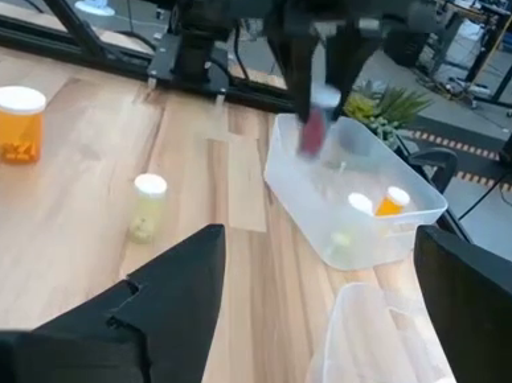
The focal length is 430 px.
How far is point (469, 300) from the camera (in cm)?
8.1
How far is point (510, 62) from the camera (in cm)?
450.7
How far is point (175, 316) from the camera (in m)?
0.070
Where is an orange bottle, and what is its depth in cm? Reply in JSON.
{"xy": [16, 123], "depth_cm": 39.4}
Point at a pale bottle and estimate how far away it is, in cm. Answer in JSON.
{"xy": [147, 204], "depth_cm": 36.4}
